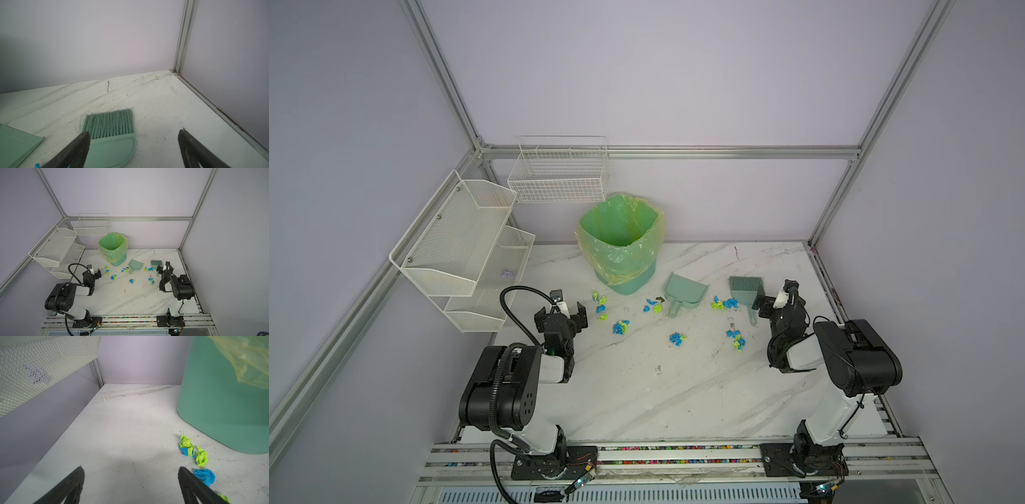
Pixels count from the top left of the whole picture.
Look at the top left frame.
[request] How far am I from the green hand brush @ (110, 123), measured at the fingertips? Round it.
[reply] approximately 6 inches
